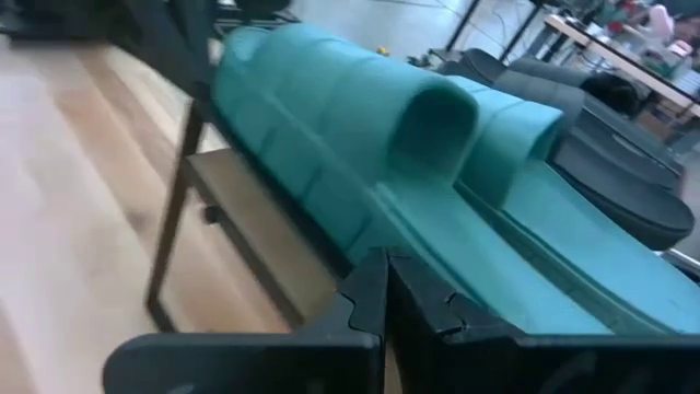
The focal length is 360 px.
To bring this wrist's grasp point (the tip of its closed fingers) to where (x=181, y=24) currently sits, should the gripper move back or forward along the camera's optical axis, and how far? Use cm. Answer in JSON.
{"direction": "forward", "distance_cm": 5.5}

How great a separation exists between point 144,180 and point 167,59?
7.90 inches

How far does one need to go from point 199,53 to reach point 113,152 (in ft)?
0.776

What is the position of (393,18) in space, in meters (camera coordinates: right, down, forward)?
(0.422, -1.830, 3.584)

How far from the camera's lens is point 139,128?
0.375 meters

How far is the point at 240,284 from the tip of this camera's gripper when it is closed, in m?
0.224

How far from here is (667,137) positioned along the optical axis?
2466 millimetres

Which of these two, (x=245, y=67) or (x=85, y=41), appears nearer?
(x=245, y=67)

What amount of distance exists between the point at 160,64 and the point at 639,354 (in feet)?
0.673

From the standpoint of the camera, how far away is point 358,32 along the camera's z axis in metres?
3.087

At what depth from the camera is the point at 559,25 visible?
8.347 feet

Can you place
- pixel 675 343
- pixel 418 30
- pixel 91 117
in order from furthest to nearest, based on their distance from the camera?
pixel 418 30
pixel 91 117
pixel 675 343

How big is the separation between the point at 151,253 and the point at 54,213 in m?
0.081

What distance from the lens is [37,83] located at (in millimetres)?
362

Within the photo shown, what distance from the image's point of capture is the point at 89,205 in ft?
0.975

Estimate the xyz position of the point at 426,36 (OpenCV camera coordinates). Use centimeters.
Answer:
(74.5, -162.3, 354.7)

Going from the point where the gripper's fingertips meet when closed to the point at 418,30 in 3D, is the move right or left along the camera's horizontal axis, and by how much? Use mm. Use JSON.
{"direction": "right", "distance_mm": 665}

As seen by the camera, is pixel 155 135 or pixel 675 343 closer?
pixel 675 343

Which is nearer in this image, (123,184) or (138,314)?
(138,314)

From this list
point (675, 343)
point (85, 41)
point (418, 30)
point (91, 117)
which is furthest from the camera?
point (418, 30)

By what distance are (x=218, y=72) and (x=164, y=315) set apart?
0.189 metres

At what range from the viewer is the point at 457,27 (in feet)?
11.308

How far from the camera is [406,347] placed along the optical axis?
80 millimetres

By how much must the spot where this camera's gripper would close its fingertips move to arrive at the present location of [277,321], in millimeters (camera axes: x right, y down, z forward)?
(-71, 81, 181)

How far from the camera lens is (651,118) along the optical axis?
8.310ft

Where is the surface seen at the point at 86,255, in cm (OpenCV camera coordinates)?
(-20.2, 4.3, 26.9)

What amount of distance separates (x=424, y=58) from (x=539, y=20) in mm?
951
